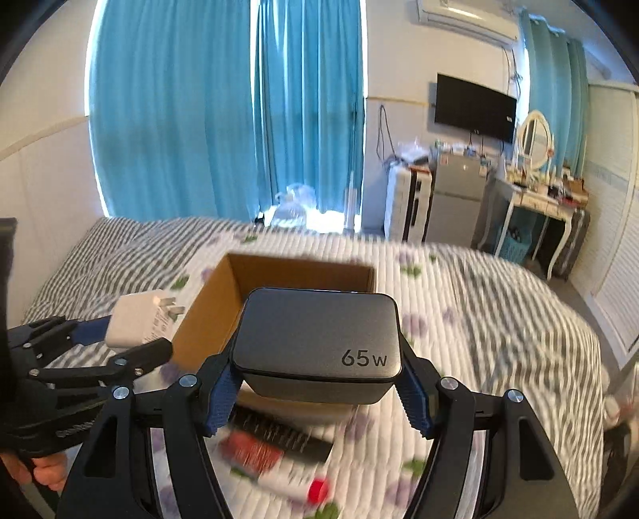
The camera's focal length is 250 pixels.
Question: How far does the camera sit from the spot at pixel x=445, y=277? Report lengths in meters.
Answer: I'd say 0.46 meters.

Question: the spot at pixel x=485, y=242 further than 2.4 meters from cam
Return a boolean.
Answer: False

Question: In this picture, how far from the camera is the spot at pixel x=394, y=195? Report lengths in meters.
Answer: 1.61 meters or so.

